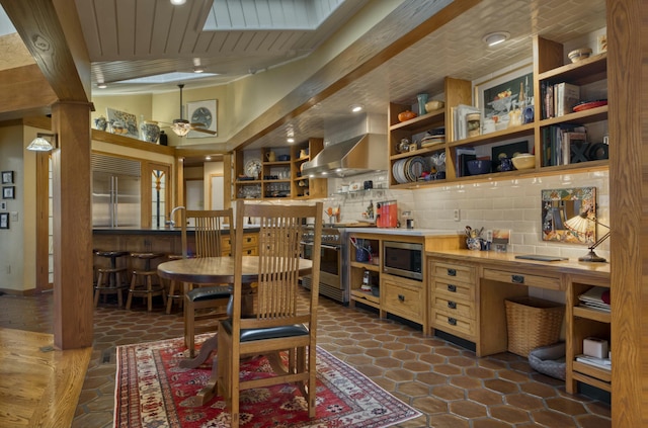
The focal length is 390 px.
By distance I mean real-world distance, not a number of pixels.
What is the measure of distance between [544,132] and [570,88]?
34 cm

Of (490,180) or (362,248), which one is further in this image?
(362,248)

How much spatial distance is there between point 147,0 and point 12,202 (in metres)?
4.50

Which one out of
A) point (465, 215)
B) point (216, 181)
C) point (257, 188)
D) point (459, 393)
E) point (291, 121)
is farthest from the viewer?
point (216, 181)

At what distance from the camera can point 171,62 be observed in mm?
4660

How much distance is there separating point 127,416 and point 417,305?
252 cm

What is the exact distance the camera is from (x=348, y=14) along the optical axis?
339 cm

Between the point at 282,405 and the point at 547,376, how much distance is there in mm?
1834

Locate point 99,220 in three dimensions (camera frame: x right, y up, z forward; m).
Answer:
(-4.06, -0.11, 7.02)

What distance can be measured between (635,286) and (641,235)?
0.18 metres

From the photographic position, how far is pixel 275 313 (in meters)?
2.05

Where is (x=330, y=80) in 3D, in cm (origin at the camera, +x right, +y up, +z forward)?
(7, 134, 389)

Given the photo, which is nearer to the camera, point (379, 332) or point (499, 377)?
point (499, 377)

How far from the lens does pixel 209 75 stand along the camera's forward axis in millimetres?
6840

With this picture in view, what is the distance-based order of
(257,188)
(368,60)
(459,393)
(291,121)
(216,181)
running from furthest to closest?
(216,181) > (257,188) > (291,121) > (368,60) > (459,393)

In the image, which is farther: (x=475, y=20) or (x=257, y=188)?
(x=257, y=188)

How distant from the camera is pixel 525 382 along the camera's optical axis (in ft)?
8.50

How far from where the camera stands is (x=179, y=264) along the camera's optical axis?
2.62 metres

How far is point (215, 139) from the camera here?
7.86 m

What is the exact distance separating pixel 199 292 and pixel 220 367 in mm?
779

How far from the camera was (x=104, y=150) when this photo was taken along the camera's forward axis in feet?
22.5

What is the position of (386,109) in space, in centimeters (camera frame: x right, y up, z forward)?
(79, 132, 490)

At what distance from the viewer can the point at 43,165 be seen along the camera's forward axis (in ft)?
18.5
